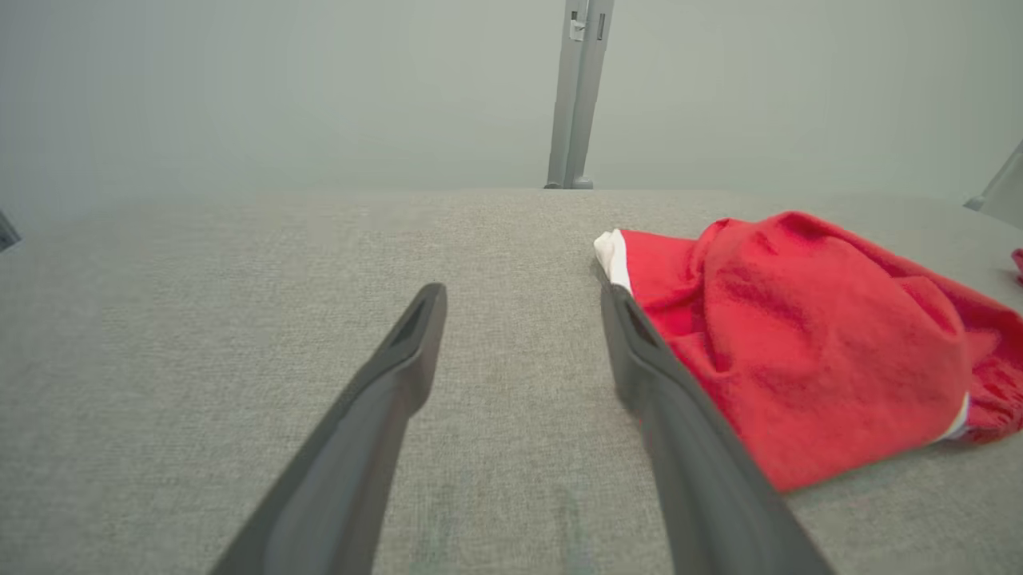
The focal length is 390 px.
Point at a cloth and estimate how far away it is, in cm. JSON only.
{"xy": [850, 354], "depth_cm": 14.8}
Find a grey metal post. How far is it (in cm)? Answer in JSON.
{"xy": [587, 33], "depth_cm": 57.5}
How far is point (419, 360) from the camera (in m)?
0.080
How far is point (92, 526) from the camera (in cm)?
13.6
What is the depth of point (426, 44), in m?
0.549
